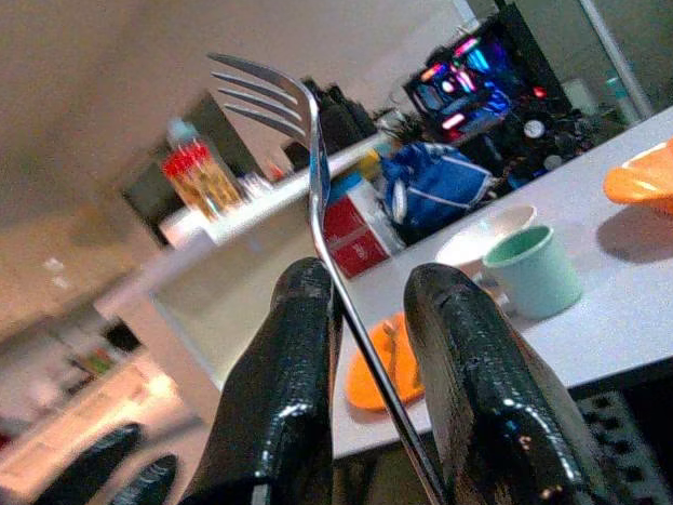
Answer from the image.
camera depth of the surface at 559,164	1.161 m.
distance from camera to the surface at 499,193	1.120 m.
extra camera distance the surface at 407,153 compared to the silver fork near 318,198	1.051 m.
